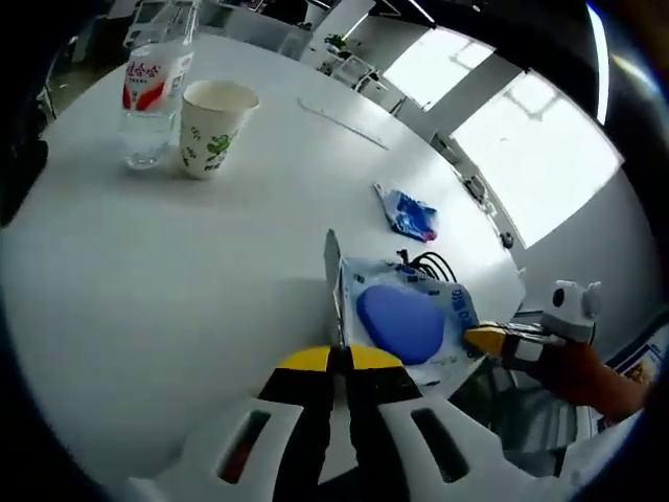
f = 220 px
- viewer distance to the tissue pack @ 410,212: 38 cm
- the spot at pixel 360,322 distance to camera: 17 cm
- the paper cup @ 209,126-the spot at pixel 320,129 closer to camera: the paper cup @ 209,126
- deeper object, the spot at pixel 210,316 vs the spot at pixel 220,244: the spot at pixel 220,244
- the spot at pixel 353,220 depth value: 28 cm
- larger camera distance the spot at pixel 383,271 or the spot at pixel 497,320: the spot at pixel 497,320
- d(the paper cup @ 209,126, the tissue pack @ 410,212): 34 cm
